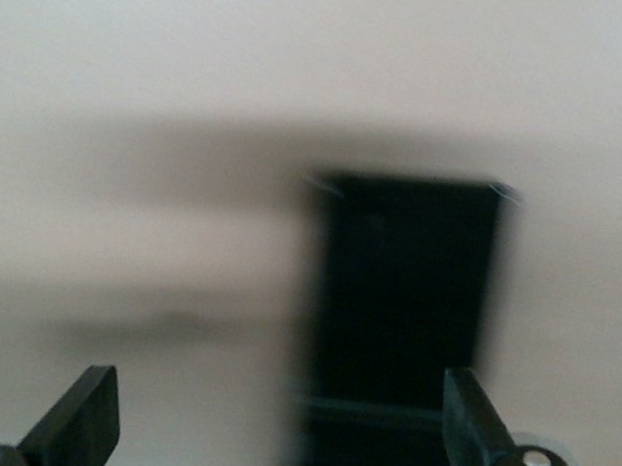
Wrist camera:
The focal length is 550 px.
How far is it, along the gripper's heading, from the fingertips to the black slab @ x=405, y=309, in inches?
2.1
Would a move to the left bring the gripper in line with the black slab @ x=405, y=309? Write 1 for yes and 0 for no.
0
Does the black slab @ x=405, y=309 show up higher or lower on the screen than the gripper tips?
higher
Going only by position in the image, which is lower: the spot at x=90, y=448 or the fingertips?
the spot at x=90, y=448
